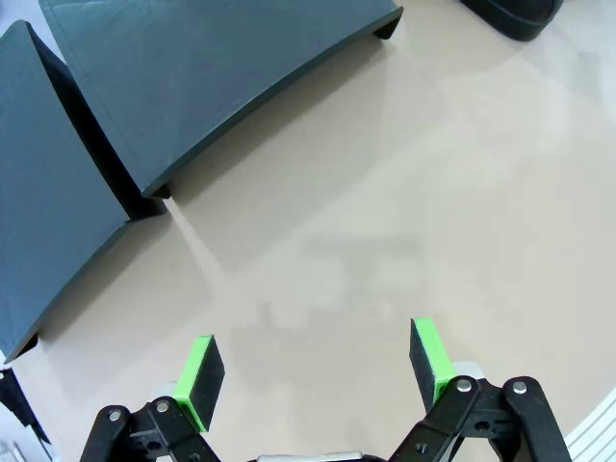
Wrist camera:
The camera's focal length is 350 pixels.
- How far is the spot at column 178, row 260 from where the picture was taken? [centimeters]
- 26.8 centimeters
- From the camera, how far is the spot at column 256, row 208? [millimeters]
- 262 millimeters
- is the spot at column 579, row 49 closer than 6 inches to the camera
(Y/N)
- N
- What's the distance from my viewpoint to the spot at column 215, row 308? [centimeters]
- 26.0 centimeters
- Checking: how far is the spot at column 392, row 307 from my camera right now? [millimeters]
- 239 millimeters
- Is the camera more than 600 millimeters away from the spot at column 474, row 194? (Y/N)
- N
